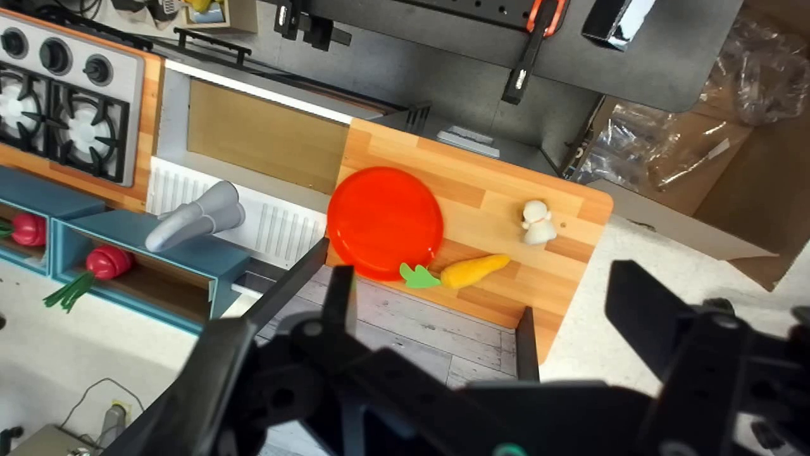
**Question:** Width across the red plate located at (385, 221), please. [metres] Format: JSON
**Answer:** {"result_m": 0.179}

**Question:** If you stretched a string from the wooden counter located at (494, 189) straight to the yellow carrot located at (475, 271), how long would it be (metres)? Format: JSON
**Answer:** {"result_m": 0.124}

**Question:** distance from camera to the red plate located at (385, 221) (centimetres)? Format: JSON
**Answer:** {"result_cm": 72.1}

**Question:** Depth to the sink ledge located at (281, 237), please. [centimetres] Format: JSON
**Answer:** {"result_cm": 77.2}

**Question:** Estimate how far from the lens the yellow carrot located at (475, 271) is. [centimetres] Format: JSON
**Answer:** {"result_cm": 69.3}

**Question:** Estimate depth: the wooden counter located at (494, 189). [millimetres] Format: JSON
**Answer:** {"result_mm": 678}

